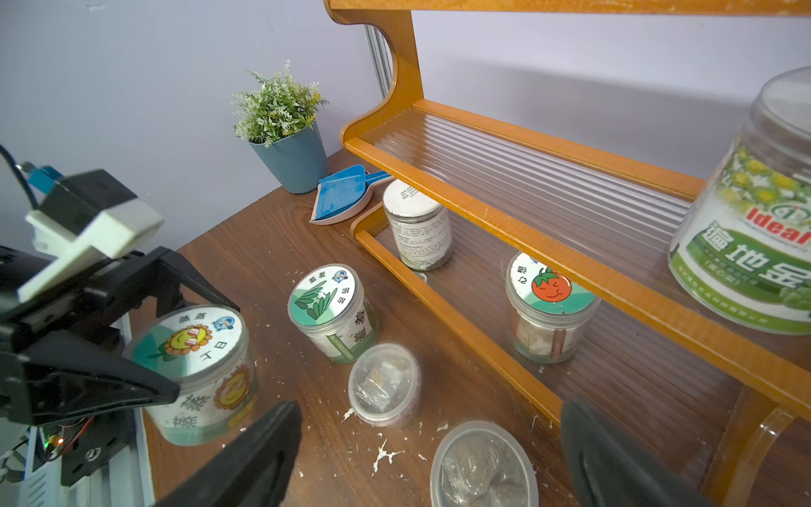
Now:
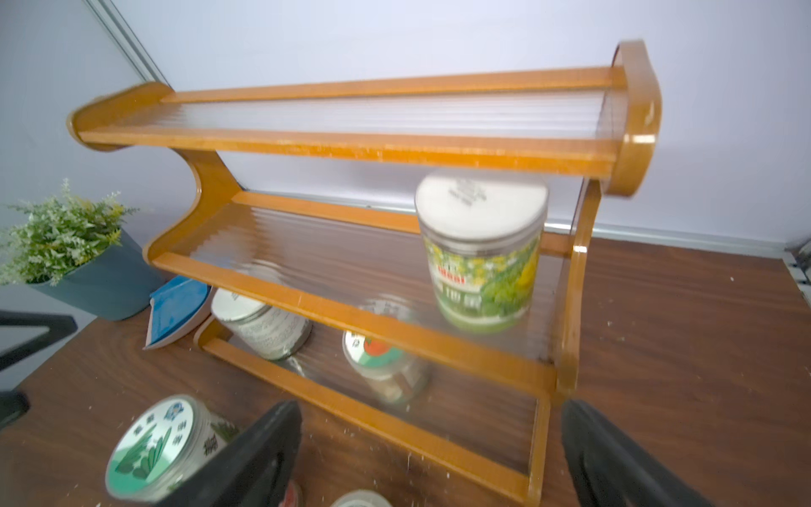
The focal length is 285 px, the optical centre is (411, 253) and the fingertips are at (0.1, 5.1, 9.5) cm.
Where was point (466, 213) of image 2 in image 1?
out of view
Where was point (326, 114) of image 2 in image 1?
out of view
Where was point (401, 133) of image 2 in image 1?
out of view
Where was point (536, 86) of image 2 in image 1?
out of view
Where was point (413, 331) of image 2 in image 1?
[632, 286]
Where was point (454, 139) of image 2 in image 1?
out of view
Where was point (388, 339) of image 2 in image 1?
[597, 284]
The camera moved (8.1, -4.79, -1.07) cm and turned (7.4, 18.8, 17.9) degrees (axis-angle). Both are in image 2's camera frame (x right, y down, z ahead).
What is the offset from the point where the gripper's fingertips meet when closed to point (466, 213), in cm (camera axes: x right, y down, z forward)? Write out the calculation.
Same point in image 1: out of view, so can't triangulate
Depth by eye ≈ 17.1 cm
Right of the camera ≈ 3.3 cm
Down from the camera ≈ -2.2 cm
Offset = (right, down, depth) - fingertips = (3.3, -2.2, 17.1) - (0.1, 5.1, 9.5) = (3.2, -7.3, 7.6) cm
Between the fingers? no
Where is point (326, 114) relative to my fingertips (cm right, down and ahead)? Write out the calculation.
Same point in image 1: out of view, so can't triangulate
Depth by eye ≈ 20.7 cm
Right of the camera ≈ -6.2 cm
Down from the camera ≈ -9.4 cm
Offset = (right, down, depth) - fingertips = (-6.2, -9.4, 20.7) - (0.1, 5.1, 9.5) = (-6.3, -14.5, 11.2) cm
Between the fingers? no
